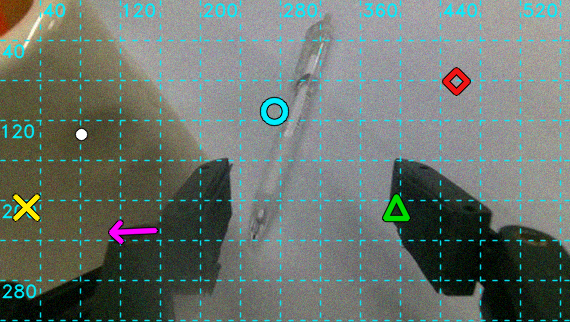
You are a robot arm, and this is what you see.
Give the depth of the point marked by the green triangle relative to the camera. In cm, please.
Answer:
9.5 centimetres
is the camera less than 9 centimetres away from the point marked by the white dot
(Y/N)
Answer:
Y
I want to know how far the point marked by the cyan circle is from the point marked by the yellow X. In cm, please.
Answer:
12.2 centimetres
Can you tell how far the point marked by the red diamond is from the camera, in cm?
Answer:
16.2 centimetres
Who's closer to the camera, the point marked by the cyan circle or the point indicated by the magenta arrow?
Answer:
the point indicated by the magenta arrow
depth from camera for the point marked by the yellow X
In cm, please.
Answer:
6.7 centimetres
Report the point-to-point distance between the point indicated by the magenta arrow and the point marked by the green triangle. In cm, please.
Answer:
8.6 centimetres
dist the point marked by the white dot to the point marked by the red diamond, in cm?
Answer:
17.7 centimetres
